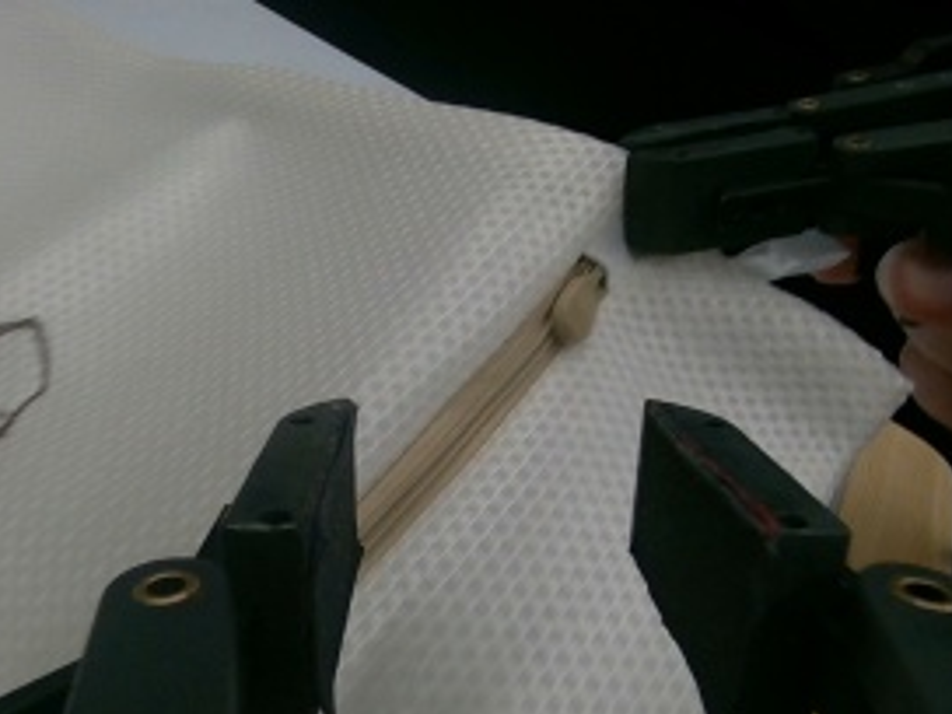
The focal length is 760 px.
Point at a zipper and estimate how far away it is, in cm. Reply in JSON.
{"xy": [470, 411], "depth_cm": 15.9}
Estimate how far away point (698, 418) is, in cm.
9.5
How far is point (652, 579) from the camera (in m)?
0.097
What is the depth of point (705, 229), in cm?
17.5
